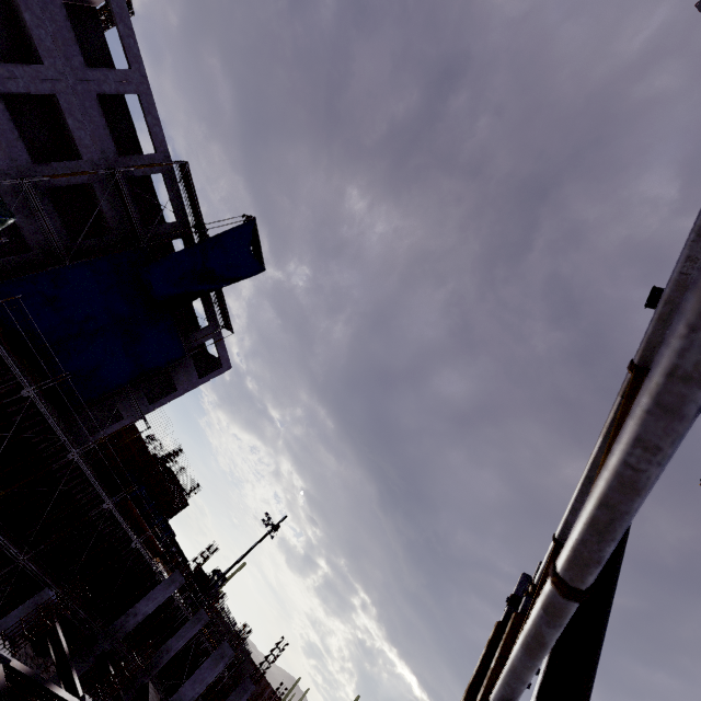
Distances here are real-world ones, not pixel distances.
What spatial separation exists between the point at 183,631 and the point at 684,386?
29.4 meters

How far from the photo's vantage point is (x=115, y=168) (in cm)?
1994

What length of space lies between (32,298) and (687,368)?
79.6 feet

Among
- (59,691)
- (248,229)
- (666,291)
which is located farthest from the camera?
(248,229)

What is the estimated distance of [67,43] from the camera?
17.1 metres

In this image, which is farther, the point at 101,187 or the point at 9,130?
the point at 101,187

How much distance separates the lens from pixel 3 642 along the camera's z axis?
8.95 metres

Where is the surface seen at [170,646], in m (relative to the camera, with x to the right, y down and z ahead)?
(-10.76, 17.70, 20.94)

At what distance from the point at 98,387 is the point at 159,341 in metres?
4.40

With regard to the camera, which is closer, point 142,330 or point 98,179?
point 98,179

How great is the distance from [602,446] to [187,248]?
25.3m

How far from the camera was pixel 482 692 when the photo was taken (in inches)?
39.7

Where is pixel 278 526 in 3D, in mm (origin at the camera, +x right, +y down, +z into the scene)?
(-7586, 18589, 37062)

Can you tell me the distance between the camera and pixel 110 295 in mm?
20406

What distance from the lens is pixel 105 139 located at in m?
19.3

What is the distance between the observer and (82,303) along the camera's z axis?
19.5 metres

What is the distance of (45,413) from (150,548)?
14617mm

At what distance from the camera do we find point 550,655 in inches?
114

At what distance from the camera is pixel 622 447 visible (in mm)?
278

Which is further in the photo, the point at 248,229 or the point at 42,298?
the point at 248,229

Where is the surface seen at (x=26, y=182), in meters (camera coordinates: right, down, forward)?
(-15.14, -7.86, 16.39)

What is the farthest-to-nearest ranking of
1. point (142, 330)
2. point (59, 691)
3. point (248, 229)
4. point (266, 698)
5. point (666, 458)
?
point (266, 698) → point (248, 229) → point (142, 330) → point (59, 691) → point (666, 458)

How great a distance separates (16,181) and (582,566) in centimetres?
2364
